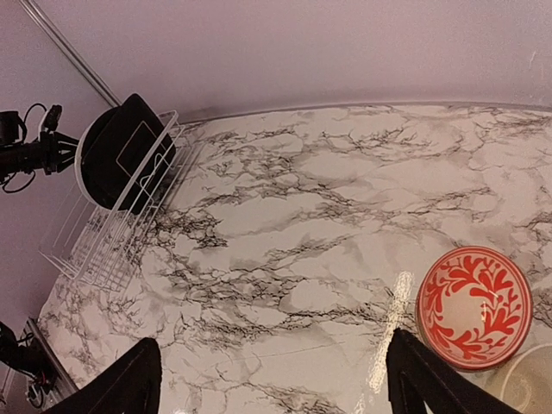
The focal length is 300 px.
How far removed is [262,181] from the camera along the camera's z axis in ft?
1.720

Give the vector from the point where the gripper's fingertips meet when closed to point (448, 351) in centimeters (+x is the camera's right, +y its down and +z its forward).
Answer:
(16.1, 8.0, 11.8)

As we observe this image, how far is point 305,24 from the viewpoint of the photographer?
17.54 inches

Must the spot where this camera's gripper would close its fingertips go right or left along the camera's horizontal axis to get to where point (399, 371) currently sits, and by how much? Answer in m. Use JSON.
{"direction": "right", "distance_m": 0.043}

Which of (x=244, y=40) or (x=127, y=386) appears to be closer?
(x=127, y=386)

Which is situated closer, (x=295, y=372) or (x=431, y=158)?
(x=295, y=372)

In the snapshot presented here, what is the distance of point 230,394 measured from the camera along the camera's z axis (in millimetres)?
328

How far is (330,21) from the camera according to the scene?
42.3cm

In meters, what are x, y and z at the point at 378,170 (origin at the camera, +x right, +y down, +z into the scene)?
(0.166, -0.052, 0.428)

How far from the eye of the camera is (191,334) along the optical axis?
40.7 cm

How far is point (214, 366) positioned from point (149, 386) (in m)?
0.322

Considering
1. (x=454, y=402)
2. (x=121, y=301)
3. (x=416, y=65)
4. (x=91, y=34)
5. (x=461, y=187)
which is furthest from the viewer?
(x=91, y=34)

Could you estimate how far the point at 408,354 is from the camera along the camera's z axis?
0.077m

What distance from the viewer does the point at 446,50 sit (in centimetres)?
37.5

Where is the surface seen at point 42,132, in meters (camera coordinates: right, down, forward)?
(-0.444, -0.142, 0.457)

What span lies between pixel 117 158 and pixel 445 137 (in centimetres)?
56.2

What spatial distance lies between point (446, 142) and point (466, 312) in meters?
0.267

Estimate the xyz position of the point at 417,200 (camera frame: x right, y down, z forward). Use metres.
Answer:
(0.204, -0.006, 0.371)

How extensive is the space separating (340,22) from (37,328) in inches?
40.00

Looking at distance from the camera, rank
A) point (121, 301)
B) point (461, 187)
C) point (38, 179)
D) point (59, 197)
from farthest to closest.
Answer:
point (59, 197), point (38, 179), point (121, 301), point (461, 187)

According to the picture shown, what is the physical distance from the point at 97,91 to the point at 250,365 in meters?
0.914

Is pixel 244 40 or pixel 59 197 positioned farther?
pixel 59 197

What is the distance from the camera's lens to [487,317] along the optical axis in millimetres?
227

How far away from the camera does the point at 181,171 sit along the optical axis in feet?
2.180

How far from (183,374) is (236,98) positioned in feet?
1.927

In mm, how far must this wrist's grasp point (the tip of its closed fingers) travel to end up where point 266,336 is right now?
289

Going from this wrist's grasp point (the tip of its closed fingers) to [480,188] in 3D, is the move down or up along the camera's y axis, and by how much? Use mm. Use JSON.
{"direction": "up", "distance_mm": 74}
